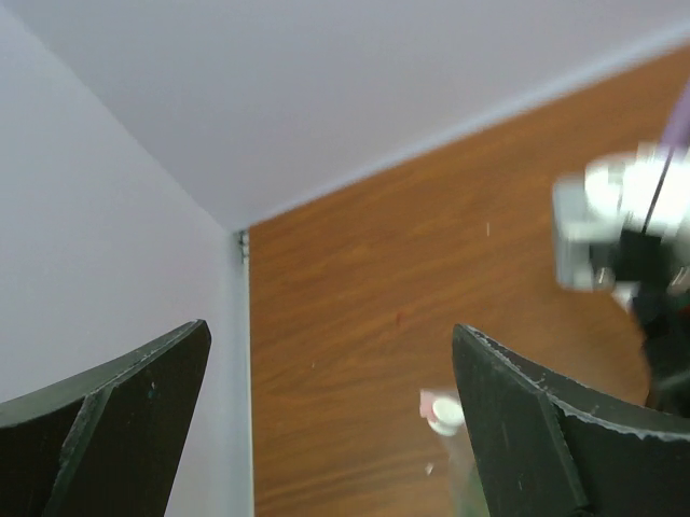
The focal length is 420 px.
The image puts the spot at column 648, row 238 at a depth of 125mm.
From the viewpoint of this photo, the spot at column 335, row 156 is 724mm away.
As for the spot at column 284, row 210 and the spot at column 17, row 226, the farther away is the spot at column 284, row 210.
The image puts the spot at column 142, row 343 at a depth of 496mm.
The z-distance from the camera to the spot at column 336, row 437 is 515mm.
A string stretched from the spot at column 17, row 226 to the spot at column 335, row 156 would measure 463mm.
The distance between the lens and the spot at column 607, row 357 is 452mm.
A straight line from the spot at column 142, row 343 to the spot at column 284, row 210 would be 367mm long.
